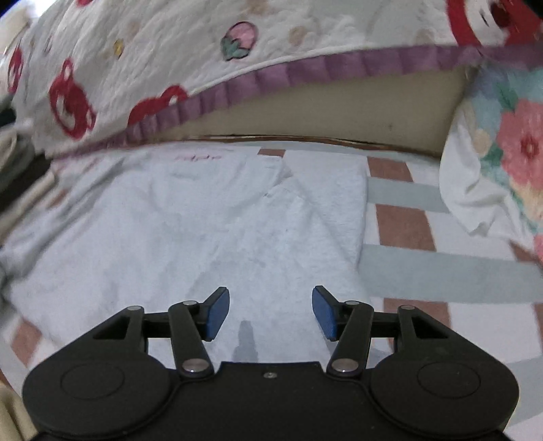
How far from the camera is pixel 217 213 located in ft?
0.97

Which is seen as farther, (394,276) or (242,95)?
(242,95)

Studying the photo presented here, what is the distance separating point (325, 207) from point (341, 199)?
0.089 feet

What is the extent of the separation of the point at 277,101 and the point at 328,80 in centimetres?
10.1

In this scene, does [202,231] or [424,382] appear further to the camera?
[202,231]

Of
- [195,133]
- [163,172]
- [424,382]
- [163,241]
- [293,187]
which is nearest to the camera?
[424,382]

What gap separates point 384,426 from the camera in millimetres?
37

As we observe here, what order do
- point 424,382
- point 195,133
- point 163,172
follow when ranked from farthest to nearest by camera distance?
1. point 195,133
2. point 163,172
3. point 424,382

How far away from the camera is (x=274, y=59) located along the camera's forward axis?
33.9 cm

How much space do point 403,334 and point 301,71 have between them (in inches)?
15.61

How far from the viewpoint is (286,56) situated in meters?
0.33

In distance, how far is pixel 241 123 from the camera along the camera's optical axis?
0.45 metres

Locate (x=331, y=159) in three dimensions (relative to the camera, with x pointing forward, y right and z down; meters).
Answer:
(0.378, 0.097, -0.120)

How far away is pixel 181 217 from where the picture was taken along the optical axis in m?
0.29

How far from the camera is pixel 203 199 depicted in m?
0.32

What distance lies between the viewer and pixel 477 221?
25.1cm

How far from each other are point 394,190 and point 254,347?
0.27 m

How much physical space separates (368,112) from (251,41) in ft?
0.76

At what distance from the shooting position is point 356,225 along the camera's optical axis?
0.890 feet

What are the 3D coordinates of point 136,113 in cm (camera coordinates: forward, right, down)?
(46.6, -30.0, -27.5)

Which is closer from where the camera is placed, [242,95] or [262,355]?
[262,355]

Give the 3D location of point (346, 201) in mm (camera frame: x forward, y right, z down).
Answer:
(301, 94, -42)

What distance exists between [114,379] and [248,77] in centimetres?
44.3
